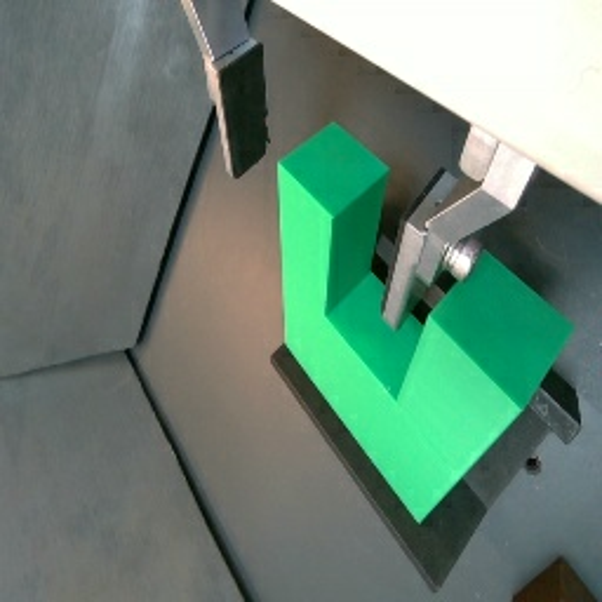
Which is nearer in depth, the surface at (x=208, y=285) or the surface at (x=591, y=288)? Answer in a sentence. -> Of the surface at (x=208, y=285) and the surface at (x=591, y=288), the one in front from the camera's view is the surface at (x=591, y=288).
Give me the depth of the surface at (x=368, y=471). In centimeters, please. Roughly is fine. Answer in a sentence. -> From where the picture was taken, the surface at (x=368, y=471) is about 19 cm away.
Is the surface at (x=57, y=208) nearer to the point the photo was taken from than the surface at (x=471, y=325)? (Y/N) -> N
Any idea how far the surface at (x=591, y=288) is from the surface at (x=57, y=208) in centimeters? Roughly is fine. Answer in a sentence. -> The surface at (x=57, y=208) lies at a distance from the surface at (x=591, y=288) of about 37 cm.
Of the surface at (x=572, y=198) and the surface at (x=27, y=567), is the latter farther from the camera? (Y/N) -> Y
How much is the distance from the surface at (x=208, y=285) to the surface at (x=572, y=198) in centimeters? Roughly is fine. Answer in a sentence. -> distance from the surface at (x=208, y=285) to the surface at (x=572, y=198) is roughly 24 cm
